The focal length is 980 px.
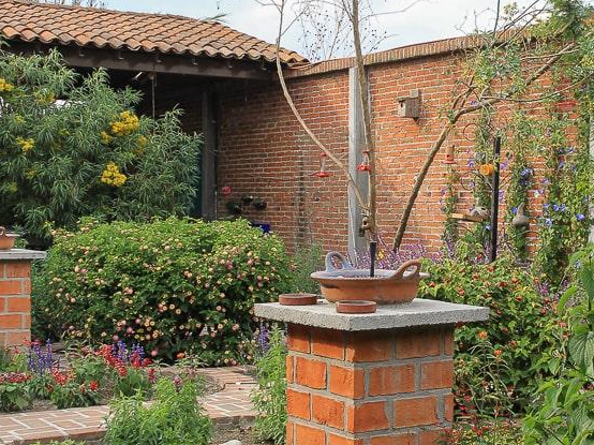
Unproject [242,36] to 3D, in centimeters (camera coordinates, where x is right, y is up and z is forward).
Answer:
(-76, 262, 1398)

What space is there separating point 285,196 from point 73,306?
5.07 meters

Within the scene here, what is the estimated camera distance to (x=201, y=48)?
12.9 metres

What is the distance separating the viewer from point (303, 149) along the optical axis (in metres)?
12.9

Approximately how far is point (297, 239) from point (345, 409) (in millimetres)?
9492

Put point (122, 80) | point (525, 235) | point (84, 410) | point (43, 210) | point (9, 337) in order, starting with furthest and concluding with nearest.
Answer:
point (122, 80), point (43, 210), point (525, 235), point (9, 337), point (84, 410)

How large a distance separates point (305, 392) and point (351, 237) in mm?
8128

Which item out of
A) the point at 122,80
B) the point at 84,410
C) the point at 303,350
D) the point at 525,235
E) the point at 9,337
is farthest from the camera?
the point at 122,80

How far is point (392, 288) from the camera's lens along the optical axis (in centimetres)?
361

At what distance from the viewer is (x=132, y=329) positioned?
7.95 meters

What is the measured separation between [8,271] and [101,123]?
436 cm

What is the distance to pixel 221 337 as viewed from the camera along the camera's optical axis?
8285 mm

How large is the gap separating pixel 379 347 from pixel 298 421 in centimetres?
49

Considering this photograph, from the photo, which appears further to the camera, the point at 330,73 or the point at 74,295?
the point at 330,73

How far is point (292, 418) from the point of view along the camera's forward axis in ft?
12.0

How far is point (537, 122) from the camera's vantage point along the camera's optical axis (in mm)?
8944

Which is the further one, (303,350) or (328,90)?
(328,90)

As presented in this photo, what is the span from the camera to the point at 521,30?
900 cm

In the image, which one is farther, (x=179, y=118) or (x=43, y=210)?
(x=179, y=118)

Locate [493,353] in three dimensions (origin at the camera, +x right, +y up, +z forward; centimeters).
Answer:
(98, -65, 485)

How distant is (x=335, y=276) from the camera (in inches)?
141

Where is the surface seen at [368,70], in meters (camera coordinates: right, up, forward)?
(0.83, 1.78, 11.55)

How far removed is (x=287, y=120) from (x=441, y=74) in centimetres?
320
